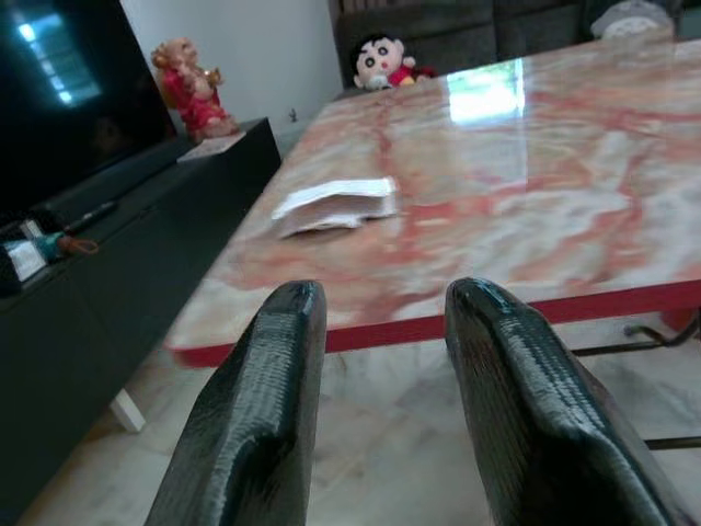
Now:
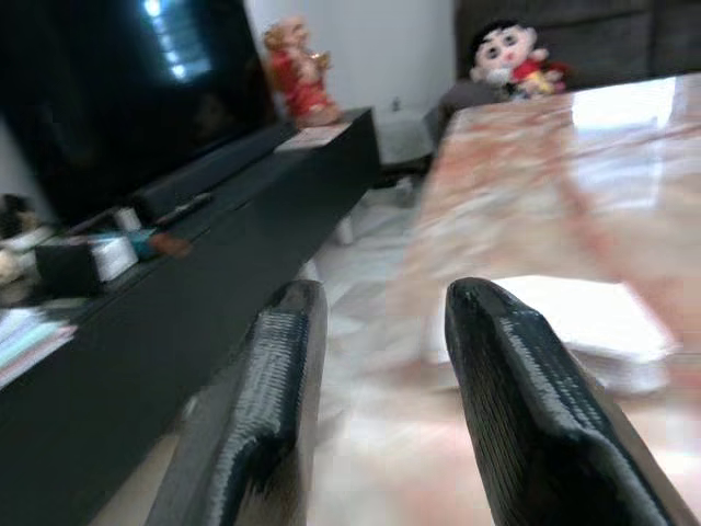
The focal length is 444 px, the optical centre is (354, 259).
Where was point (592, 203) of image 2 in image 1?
[393, 144]
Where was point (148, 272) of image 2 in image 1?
[59, 271]
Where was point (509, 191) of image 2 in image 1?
[344, 146]
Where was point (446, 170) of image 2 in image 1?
[304, 141]
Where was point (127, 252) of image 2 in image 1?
[37, 255]
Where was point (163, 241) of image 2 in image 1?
[72, 243]
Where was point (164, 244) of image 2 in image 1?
[73, 246]
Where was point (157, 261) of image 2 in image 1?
[67, 262]
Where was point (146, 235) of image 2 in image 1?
[54, 238]
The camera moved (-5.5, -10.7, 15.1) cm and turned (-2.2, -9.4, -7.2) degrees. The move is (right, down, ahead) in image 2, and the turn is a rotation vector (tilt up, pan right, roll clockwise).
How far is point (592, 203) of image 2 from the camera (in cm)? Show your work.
In image 1: (393, 144)
Lens distortion: small
With the camera's turn undone = (393, 144) rotated by (2.2, 9.4, 7.2) degrees = (485, 132)
Disparity in x = 485 − 592 = -107 px
Pixels from centre = 485 − 354 = 131 px
Depth = (focal length × move right − pixels from centre × move ahead) / disparity = (444 × (-5.5) − 131 × 15.1) / (-107) = (-2442 − 1978.1) / (-107) = -4420.1 / (-107) = 41.3 cm
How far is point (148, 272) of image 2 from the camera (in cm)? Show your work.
In image 1: (59, 271)
Lens distortion: small
With the camera's turn undone = (59, 271) rotated by (2.2, 9.4, 7.2) degrees = (156, 224)
Disparity in y = 224 − 272 = -48 px
Pixels from centre = 224 − 259 = -35 px
Depth = (focal length × move down − pixels from centre × move ahead) / disparity = (444 × (-10.7) − (-35) × 15.1) / (-48) = (-4750.8 − (-528.5)) / (-48) = -4222.3 / (-48) = 88.0 cm
